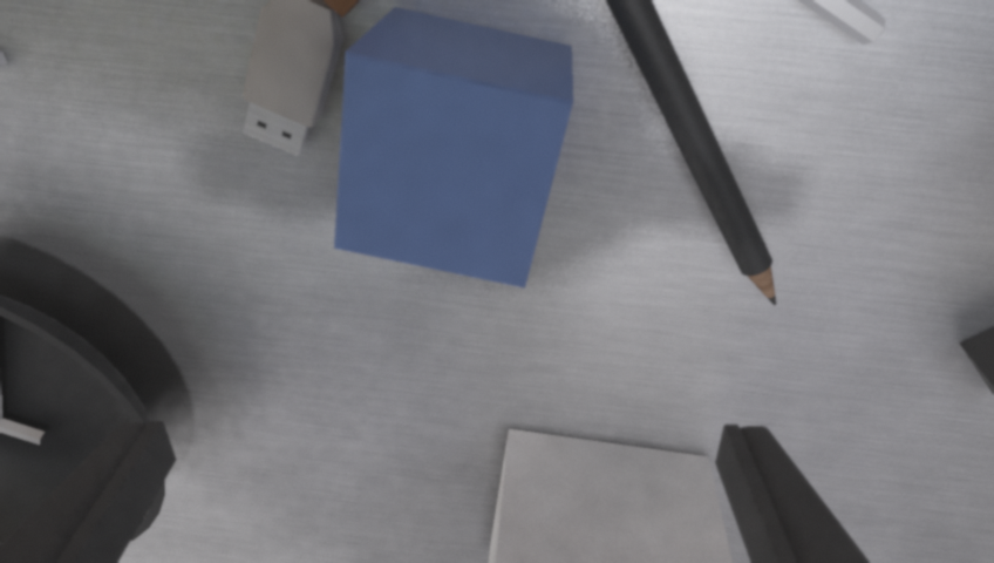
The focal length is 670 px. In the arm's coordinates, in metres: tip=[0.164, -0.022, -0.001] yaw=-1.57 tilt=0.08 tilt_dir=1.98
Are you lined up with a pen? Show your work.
Pen: at (694, 137)
Spot straight below the gripper: (489, 222)
Offset right in the image ≈ 0.047 m
Offset up in the image ≈ 0.028 m
Image right, in the arm's axes = (cos(yaw), sin(yaw)) = (cos(-1.57), sin(-1.57)) = (0.001, -1.000)
Image up, in the arm's axes = (-sin(yaw), cos(yaw)) = (1.000, 0.001)
Move = offset right × image right + offset up × image up = 0.047 × (0.001, -1.000) + 0.028 × (1.000, 0.001) = (0.028, -0.047) m
Target = tip + move = (0.164, -0.022) + (0.028, -0.047) = (0.192, -0.069) m
Distance to move = √(0.028² + (-0.047)²) = 0.055 m
Lined up (within 0.02 m)? 0.055 ≥ 0.02, so no
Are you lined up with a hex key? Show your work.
Hex key: at (19, 425)
Spot straight below the gripper: (489, 222)
Offset right in the image ≈ -0.159 m
Offset up in the image ≈ -0.079 m
Image right, in the arm's axes = (cos(yaw), sin(yaw)) = (cos(-1.57), sin(-1.57)) = (0.001, -1.000)
Image up, in the arm's axes = (-sin(yaw), cos(yaw)) = (1.000, 0.001)
Move = offset right × image right + offset up × image up = -0.159 × (0.001, -1.000) + (-0.079) × (1.000, 0.001) = (-0.079, 0.159) m
Target = tip + move = (0.164, -0.022) + (-0.079, 0.159) = (0.085, 0.137) m
Distance to move = √((-0.079)² + 0.159²) = 0.178 m
Lined up (within 0.02 m)? 0.178 ≥ 0.02, so no
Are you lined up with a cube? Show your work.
Cube: at (450, 144)
Spot straight below the gripper: (489, 222)
Offset right in the image ≈ -0.003 m
Offset up in the image ≈ 0.038 m
Image right, in the arm's axes = (cos(yaw), sin(yaw)) = (cos(-1.57), sin(-1.57)) = (0.001, -1.000)
Image up, in the arm's axes = (-sin(yaw), cos(yaw)) = (1.000, 0.001)
Move = offset right × image right + offset up × image up = -0.003 × (0.001, -1.000) + 0.038 × (1.000, 0.001) = (0.038, 0.003) m
Target = tip + move = (0.164, -0.022) + (0.038, 0.003) = (0.202, -0.019) m
Distance to move = √(0.038² + 0.003²) = 0.038 m
Lined up (within 0.02 m)? 0.038 ≥ 0.02, so no
